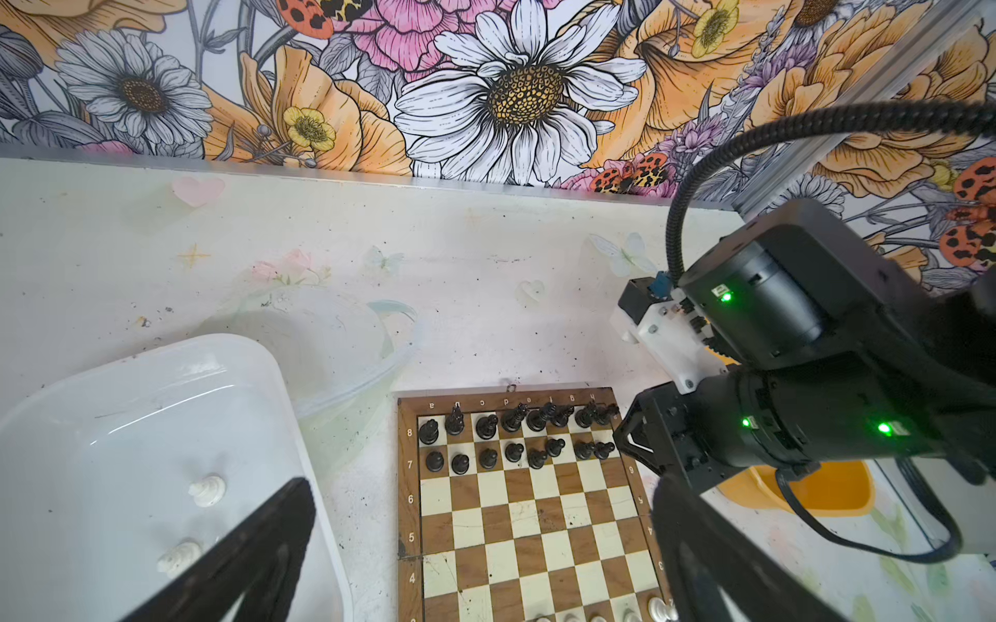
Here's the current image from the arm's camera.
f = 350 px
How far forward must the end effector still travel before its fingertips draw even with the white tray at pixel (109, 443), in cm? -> 13.6 cm
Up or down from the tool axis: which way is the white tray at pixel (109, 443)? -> down
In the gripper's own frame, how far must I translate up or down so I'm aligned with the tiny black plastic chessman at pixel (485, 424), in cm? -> down: 15.4 cm
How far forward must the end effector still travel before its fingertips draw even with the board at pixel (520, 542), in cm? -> 11.8 cm
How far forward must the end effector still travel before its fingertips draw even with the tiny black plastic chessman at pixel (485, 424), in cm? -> 18.0 cm
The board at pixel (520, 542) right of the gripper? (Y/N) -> Y
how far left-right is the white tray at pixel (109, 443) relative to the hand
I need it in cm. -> left: 28.8 cm
